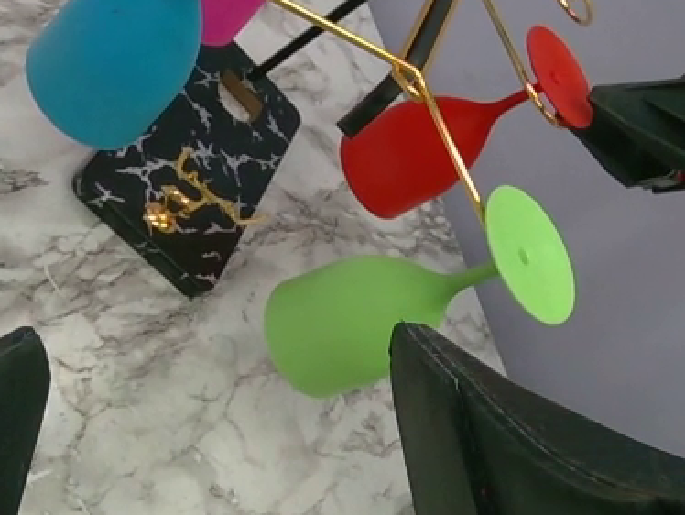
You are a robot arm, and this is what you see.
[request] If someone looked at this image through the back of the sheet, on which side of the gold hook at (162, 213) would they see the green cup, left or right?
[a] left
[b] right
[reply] a
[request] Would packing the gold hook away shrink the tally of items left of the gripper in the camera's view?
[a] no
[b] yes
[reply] b
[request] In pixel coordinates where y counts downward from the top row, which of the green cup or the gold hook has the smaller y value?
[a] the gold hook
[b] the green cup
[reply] a
